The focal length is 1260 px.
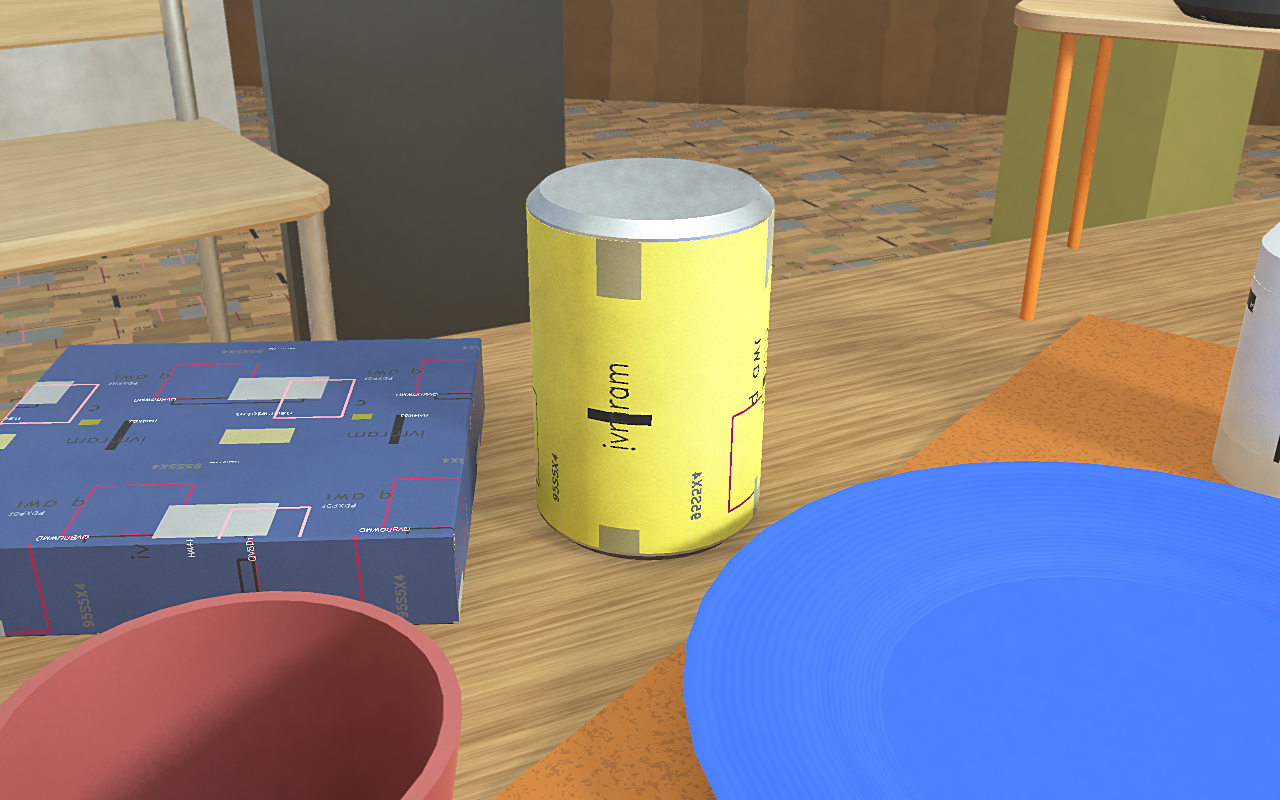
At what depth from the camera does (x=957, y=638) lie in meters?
0.345

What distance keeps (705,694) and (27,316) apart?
2.223 metres

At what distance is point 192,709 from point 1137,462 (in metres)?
0.337

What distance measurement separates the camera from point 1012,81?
2288 millimetres

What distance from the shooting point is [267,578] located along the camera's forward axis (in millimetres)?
350

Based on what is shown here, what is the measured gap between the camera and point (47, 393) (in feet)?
1.401

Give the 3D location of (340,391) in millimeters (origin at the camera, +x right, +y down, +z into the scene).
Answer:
(-102, -3, 430)

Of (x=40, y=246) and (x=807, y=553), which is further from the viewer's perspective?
(x=40, y=246)

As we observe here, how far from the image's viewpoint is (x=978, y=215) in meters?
2.794

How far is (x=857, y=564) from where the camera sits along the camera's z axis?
36.5cm

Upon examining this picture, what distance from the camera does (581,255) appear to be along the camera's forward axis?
350mm

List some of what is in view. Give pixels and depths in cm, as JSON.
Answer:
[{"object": "can", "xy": [649, 352], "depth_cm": 35.6}]

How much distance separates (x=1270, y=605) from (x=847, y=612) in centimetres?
12.3

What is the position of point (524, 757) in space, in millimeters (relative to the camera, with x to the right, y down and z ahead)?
(-29, 89, 311)

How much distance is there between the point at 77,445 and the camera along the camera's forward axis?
1.290 feet

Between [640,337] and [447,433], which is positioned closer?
[640,337]

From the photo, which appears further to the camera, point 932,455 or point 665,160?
point 932,455

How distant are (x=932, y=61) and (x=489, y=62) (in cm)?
222.2
